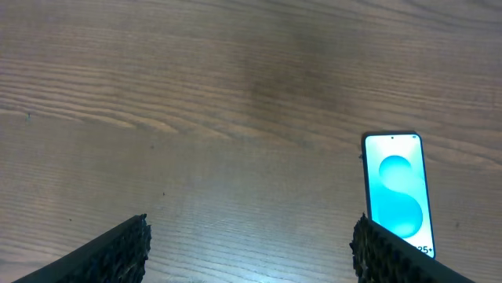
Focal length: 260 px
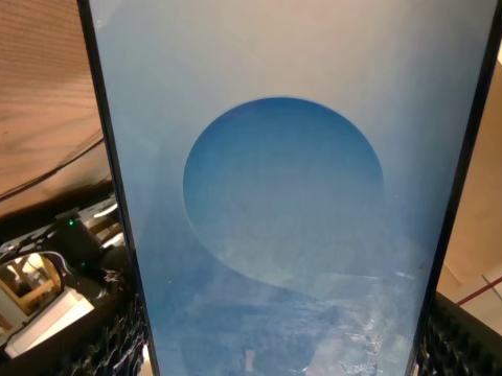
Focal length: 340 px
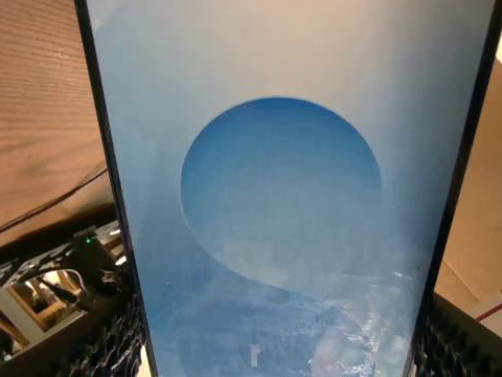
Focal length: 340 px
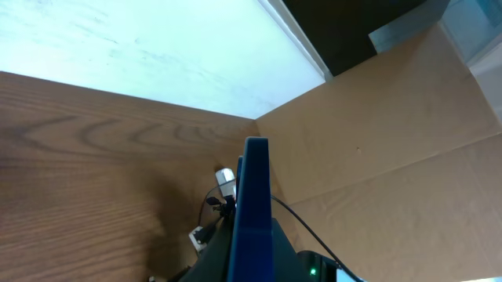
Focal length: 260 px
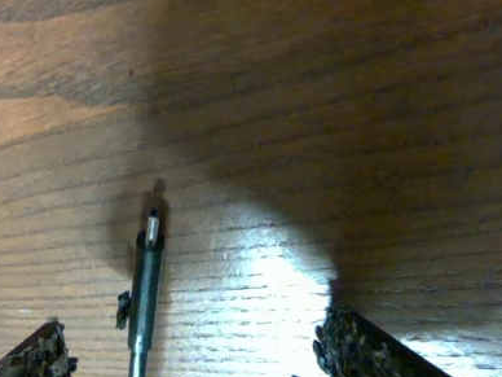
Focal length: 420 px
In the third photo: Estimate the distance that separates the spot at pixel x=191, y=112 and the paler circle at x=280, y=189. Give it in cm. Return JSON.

{"result_cm": 2.6}

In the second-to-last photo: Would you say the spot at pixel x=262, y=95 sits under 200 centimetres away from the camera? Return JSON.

{"result": true}

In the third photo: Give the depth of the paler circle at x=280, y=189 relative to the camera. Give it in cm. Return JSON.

{"result_cm": 7.7}

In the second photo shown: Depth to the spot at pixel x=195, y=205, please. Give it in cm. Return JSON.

{"result_cm": 7.8}

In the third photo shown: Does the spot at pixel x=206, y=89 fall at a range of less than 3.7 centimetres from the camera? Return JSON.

{"result": false}

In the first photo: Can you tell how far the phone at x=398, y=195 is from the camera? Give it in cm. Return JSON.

{"result_cm": 31.8}

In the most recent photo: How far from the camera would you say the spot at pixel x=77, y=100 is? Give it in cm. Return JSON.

{"result_cm": 9.5}

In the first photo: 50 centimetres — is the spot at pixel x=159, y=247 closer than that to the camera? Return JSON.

{"result": true}

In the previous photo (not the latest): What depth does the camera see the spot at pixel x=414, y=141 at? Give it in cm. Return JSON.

{"result_cm": 86.9}

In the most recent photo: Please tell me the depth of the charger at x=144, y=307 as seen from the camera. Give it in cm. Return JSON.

{"result_cm": 10.4}

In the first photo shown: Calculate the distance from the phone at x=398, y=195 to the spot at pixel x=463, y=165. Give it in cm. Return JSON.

{"result_cm": 10.0}

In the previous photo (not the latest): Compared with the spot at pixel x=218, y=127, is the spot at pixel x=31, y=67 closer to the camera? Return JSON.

{"result": true}

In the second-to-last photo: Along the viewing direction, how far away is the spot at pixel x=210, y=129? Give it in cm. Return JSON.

{"result_cm": 82.5}

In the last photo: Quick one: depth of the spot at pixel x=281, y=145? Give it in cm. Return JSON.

{"result_cm": 8.8}

